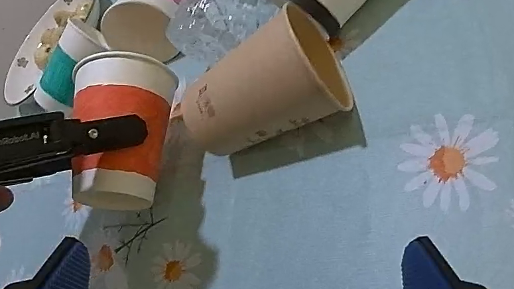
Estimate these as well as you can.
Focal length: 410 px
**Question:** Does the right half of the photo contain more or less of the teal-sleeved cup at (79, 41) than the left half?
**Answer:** Less

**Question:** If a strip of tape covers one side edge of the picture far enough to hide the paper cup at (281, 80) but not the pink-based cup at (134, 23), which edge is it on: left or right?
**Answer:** Right

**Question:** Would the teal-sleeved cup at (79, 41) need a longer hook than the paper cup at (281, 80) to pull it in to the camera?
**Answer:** Yes

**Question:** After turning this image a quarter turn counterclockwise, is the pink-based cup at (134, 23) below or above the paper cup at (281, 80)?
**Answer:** Below

